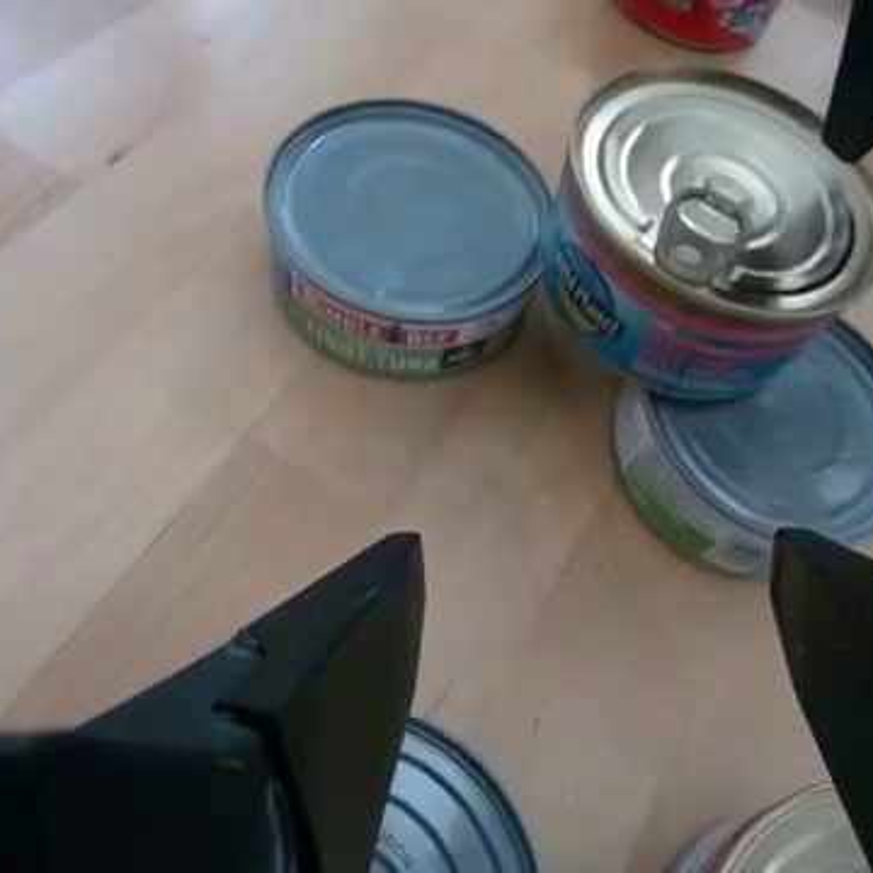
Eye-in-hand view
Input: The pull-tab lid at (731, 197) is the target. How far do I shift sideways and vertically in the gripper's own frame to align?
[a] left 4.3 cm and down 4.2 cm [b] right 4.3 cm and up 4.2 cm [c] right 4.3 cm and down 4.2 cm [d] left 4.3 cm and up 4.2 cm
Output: b
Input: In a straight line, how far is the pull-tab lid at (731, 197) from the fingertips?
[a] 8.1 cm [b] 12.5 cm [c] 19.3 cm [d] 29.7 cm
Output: b
